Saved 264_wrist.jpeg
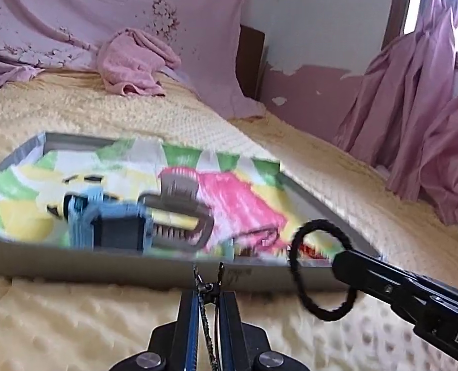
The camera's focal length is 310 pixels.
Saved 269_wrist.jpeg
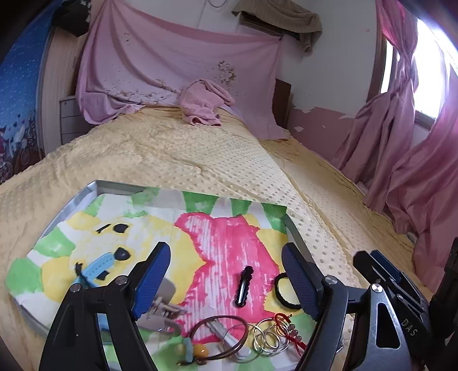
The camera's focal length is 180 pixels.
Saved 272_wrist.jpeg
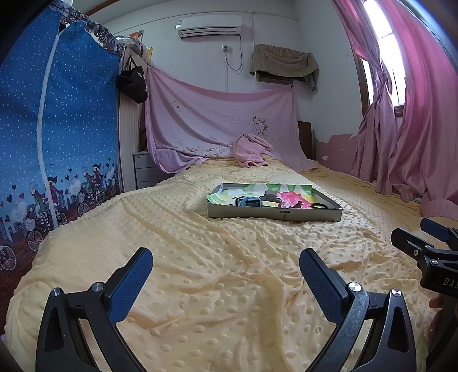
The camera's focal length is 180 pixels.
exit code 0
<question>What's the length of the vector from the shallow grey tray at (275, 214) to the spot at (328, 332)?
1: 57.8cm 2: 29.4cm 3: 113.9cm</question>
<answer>2: 29.4cm</answer>
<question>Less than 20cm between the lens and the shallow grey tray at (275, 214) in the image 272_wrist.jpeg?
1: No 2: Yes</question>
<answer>1: No</answer>
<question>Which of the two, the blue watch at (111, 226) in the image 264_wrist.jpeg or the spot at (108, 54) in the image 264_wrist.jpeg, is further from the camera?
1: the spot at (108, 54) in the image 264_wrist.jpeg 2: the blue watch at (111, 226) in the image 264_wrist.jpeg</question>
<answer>1: the spot at (108, 54) in the image 264_wrist.jpeg</answer>
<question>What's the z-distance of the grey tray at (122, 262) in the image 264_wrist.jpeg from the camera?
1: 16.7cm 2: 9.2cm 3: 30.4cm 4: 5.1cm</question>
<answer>1: 16.7cm</answer>
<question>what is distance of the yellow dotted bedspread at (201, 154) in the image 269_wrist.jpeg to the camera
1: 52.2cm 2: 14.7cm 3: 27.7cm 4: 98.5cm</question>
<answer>1: 52.2cm</answer>
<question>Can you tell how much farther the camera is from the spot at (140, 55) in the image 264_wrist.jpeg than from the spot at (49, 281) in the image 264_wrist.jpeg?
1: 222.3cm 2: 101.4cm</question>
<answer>2: 101.4cm</answer>
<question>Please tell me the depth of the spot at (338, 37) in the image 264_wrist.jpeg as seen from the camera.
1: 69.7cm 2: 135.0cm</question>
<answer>2: 135.0cm</answer>
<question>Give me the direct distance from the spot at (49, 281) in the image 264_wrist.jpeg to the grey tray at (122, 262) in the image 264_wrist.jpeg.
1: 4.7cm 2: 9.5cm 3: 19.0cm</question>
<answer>1: 4.7cm</answer>
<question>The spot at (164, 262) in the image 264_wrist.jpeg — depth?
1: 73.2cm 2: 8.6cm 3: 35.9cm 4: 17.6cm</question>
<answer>4: 17.6cm</answer>
